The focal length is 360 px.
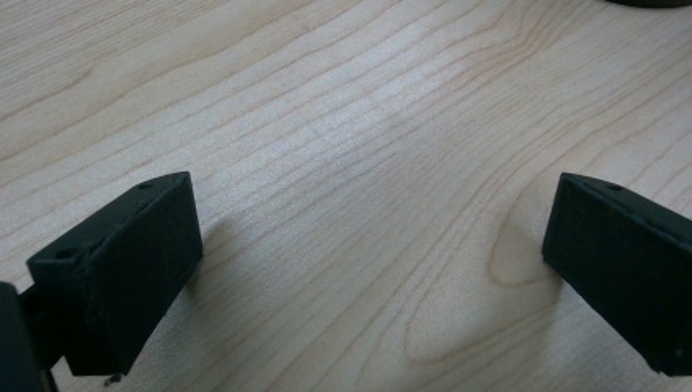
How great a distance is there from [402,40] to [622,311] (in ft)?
0.331

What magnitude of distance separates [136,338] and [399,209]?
68 mm

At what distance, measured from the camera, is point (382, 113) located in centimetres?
11.2

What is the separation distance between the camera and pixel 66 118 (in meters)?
0.110

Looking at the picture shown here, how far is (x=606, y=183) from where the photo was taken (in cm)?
7.5

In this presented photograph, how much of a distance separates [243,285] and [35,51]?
11.1 cm

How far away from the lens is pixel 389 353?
86 mm

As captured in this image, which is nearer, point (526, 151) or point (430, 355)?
point (430, 355)

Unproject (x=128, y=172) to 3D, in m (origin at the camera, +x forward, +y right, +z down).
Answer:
(0.103, -0.064, -0.007)

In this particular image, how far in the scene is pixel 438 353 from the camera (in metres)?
0.086

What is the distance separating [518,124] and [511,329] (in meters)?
0.062

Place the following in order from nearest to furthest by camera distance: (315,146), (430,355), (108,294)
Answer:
1. (108,294)
2. (430,355)
3. (315,146)

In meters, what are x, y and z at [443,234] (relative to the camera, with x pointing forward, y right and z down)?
(0.098, 0.027, 0.010)

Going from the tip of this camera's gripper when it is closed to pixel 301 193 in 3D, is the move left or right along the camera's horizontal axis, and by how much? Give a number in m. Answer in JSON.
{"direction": "left", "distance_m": 0.023}

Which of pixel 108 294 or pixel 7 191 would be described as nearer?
pixel 108 294

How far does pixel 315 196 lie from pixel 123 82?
7.6 cm

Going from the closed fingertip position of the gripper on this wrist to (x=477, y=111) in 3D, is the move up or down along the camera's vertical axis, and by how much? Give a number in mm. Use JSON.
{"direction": "up", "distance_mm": 29}

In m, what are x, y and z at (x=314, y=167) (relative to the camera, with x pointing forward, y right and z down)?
(0.105, -0.009, -0.009)

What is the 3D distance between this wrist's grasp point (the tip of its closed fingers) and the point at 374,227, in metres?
0.015

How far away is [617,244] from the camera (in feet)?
0.216

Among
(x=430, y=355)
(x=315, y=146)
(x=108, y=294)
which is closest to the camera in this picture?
(x=108, y=294)

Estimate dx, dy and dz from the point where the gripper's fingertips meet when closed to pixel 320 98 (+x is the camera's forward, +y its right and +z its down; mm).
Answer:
(2, -18, -33)

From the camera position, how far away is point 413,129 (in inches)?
4.33

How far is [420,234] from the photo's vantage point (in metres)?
0.098

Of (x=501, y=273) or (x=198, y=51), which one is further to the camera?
(x=198, y=51)

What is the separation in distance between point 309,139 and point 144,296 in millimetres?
62

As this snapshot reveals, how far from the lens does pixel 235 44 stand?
0.400 ft
